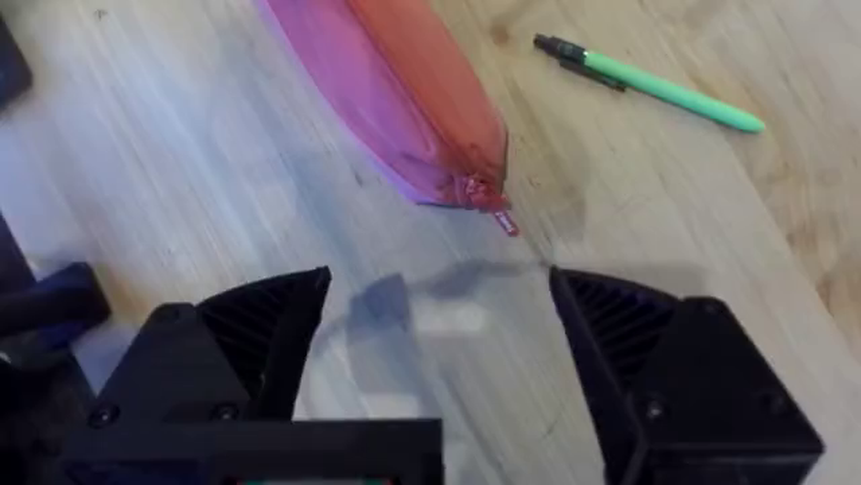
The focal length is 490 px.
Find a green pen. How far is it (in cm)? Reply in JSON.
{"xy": [616, 74], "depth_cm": 30.2}
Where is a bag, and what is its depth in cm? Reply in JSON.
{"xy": [374, 46], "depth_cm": 23.8}
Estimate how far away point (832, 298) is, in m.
0.298
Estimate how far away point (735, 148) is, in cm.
30.2
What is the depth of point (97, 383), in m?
0.348
